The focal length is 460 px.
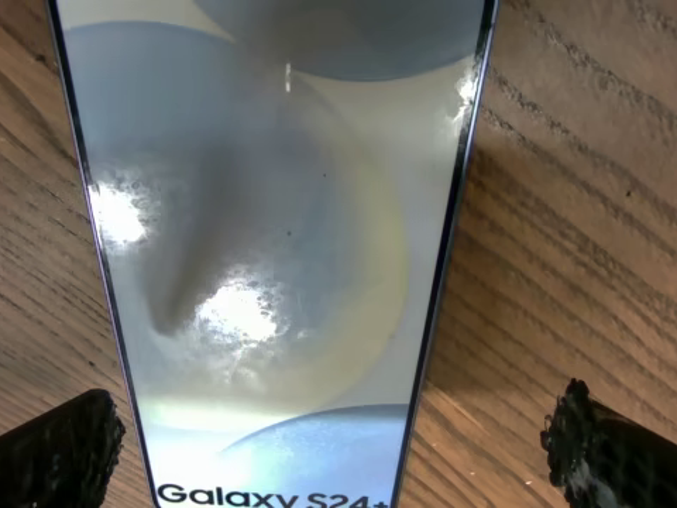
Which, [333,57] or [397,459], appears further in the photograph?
[397,459]

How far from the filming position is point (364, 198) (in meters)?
0.093

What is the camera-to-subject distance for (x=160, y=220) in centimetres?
9.5

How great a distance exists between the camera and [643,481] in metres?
0.070

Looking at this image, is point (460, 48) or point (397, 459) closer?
point (460, 48)

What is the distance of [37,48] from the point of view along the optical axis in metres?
0.087

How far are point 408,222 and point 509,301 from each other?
3.8cm

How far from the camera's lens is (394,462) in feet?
0.421

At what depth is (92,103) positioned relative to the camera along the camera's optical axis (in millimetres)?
85

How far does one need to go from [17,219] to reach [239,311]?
55mm

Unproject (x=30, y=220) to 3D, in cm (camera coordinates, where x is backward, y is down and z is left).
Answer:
(-10.5, -0.8, 7.0)

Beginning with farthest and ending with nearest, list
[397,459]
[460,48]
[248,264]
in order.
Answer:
[397,459] > [248,264] > [460,48]

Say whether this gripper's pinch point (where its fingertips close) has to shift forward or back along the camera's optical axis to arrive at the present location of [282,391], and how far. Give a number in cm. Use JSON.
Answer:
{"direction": "forward", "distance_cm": 2.1}

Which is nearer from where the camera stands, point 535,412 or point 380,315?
point 380,315

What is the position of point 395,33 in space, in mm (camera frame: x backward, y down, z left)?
(-78, -38, -10)

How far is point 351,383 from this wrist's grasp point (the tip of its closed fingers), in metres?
0.020

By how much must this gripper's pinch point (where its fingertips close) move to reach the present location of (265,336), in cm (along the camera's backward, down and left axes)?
(-1.3, -1.4, 1.7)

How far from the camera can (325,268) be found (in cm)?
10.0

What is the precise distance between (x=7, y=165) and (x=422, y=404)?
118 mm

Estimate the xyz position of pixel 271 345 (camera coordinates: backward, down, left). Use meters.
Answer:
(-0.110, 0.022, 0.016)

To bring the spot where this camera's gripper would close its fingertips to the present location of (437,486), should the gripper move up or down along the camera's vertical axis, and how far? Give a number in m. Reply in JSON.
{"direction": "down", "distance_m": 0.041}

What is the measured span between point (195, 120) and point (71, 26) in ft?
0.083

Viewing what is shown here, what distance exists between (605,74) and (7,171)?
0.412 feet

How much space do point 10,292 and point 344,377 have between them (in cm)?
8.6

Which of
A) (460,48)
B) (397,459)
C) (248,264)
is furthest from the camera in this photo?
(397,459)

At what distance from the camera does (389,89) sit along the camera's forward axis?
8.2 cm

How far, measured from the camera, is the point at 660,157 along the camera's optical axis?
96 mm
